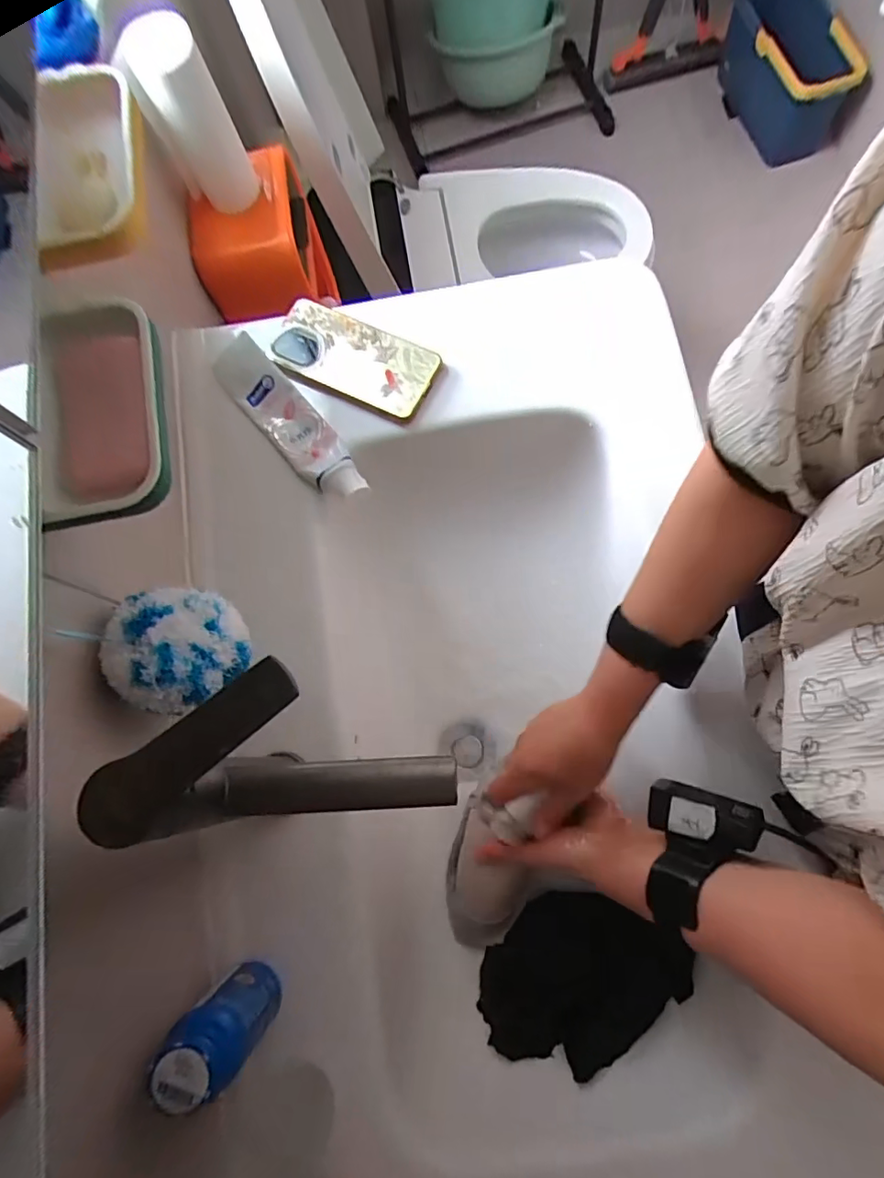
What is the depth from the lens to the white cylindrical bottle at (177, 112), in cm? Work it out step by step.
Edge pixels: (134, 18), (249, 208)
Physical span parallel to the image plane ≈ 22.3 cm
Apparent span = sqrt((249 - 134)^2 + (208 - 18)^2) = 222 px
Focal length ≈ 530 px
Distance = focal length * physical span / apparent span = 530 * 22.3 / 222 = 53.2 cm
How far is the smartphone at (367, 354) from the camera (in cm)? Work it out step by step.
Edge pixels: (281, 325), (428, 393)
Physical span parallel to the image plane ≈ 15.3 cm
Apparent span = sqrt((428 - 281)^2 + (393 - 325)^2) = 162 px
Distance = focal length * physical span / apparent span = 530 * 15.3 / 162 = 50.1 cm
